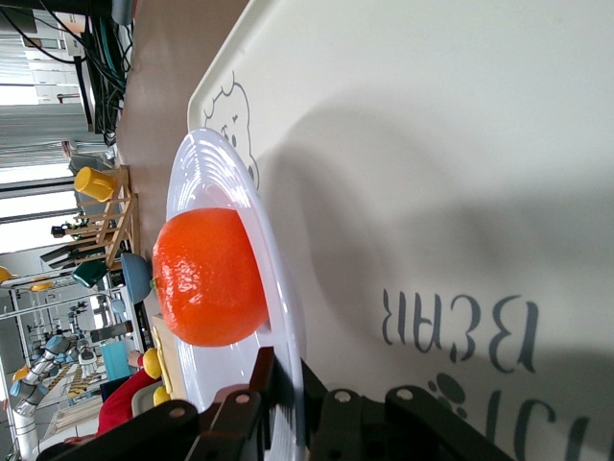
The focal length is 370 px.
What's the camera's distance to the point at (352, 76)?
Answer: 18.0 cm
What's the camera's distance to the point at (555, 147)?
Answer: 11.1 cm
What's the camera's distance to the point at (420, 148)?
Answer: 15.3 cm
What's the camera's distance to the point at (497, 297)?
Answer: 13.6 cm
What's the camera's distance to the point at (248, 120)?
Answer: 28.3 cm
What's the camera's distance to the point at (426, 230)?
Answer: 15.8 cm
